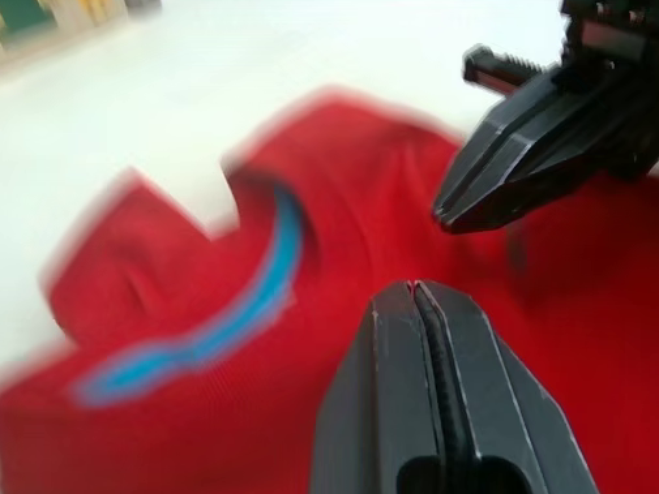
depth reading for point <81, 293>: 18 cm.
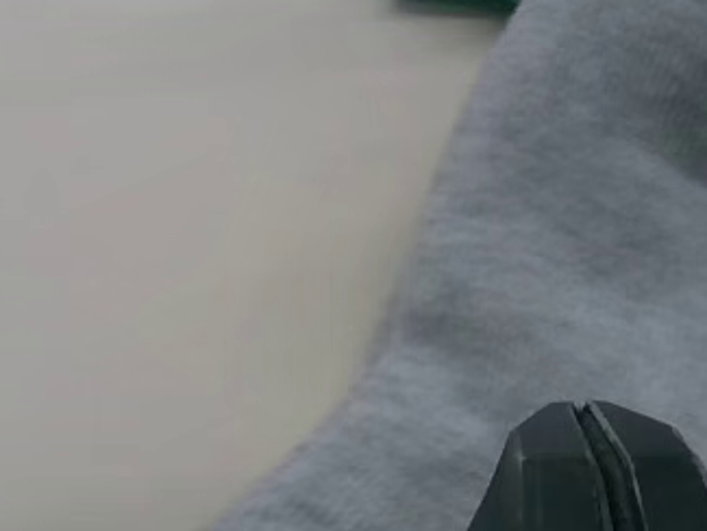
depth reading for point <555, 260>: 13 cm.
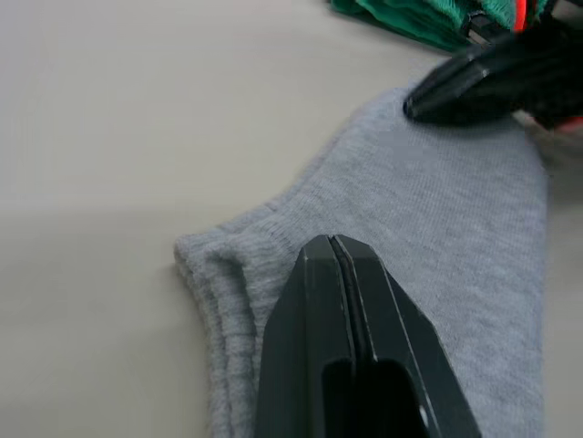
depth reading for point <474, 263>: 12 cm.
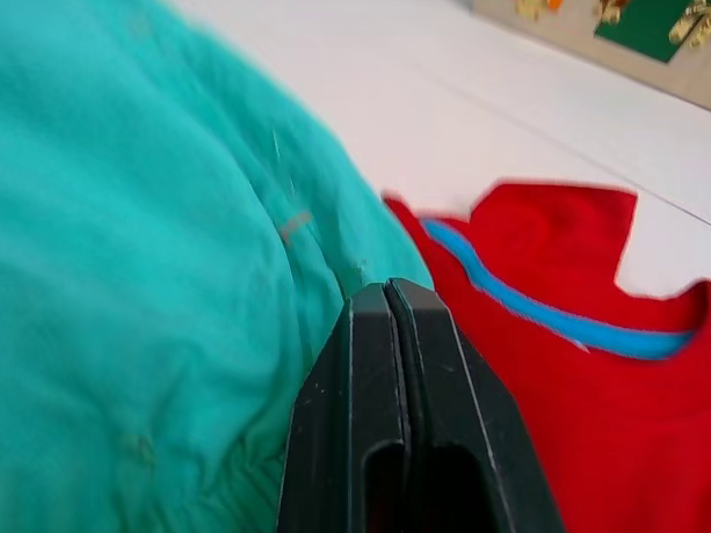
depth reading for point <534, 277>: 16 cm.
